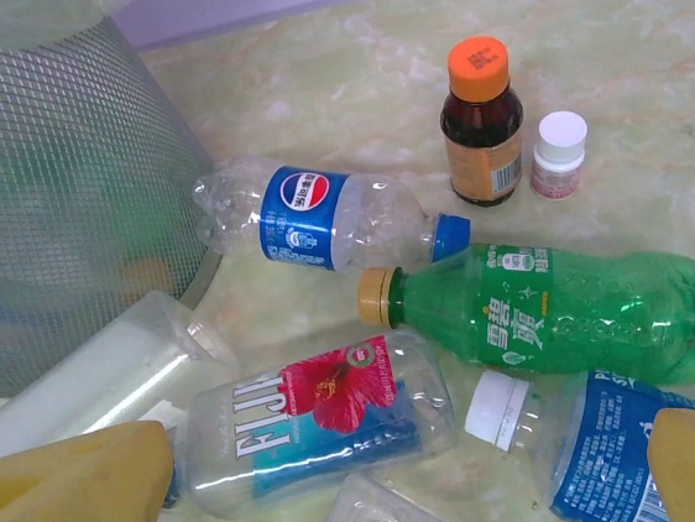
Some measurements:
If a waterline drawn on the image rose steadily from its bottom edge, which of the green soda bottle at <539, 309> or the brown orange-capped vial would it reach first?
the green soda bottle

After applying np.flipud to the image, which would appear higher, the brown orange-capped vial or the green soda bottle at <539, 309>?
the green soda bottle

